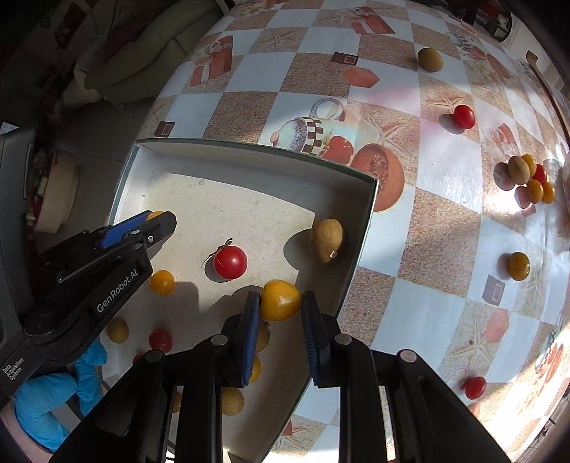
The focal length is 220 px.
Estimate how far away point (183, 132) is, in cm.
19.1
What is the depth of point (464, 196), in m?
0.120
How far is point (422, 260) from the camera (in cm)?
12.8
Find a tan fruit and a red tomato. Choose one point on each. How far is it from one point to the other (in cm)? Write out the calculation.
Tan fruit: at (232, 399), depth ≈ 13.3 cm
Red tomato: at (230, 261), depth ≈ 14.0 cm
Gap across the image ≈ 10.7 cm
Depth gap = 14.0 − 13.3 = 0.7 cm
Straight-line distance = √(gap across the image² + depth gap²) = √(10.7² + 0.7²) = 10.7 cm
